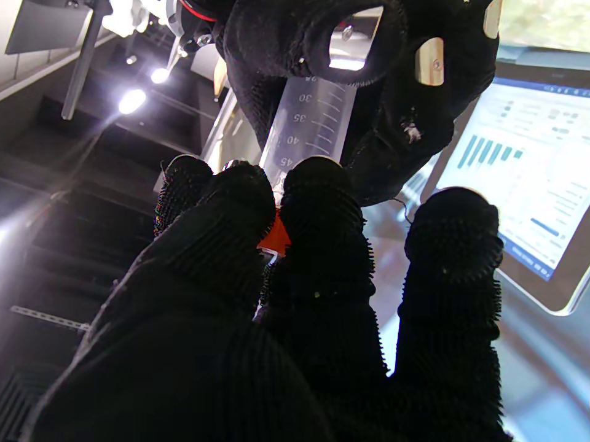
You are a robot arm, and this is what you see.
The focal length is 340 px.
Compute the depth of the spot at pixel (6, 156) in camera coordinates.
Approximately 3.44 m
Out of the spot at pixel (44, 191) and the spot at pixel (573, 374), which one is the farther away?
The spot at pixel (44, 191)
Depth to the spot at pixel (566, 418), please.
Approximately 0.48 m
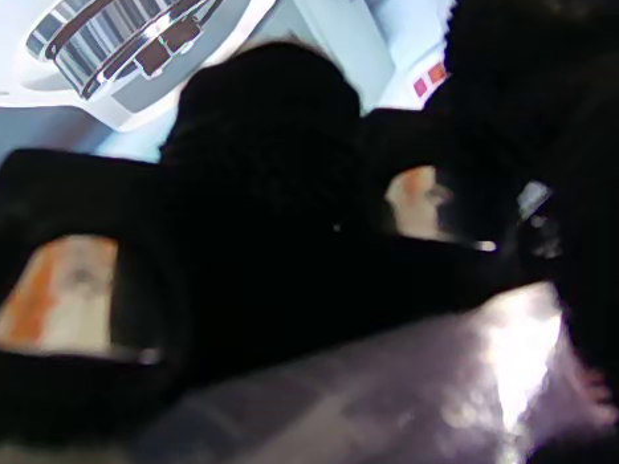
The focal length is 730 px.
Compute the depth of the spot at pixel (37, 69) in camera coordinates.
Approximately 0.66 m
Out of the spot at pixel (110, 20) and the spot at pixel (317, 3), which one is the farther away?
The spot at pixel (317, 3)
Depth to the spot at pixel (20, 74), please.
Approximately 0.65 m
